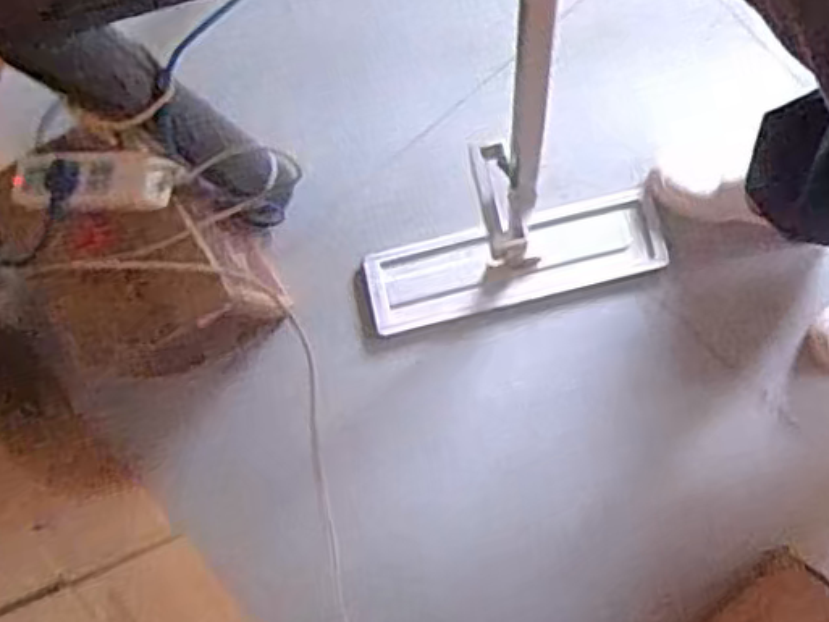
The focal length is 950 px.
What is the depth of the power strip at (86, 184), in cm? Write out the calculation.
Edge pixels: (11, 179), (182, 179)
Actual size ~ 17.1 cm
Apparent size = 182 - 11 = 171 px
Distance from the camera = focal length * actual size / apparent size = 950 * 17.1 / 171 = 95.0 cm
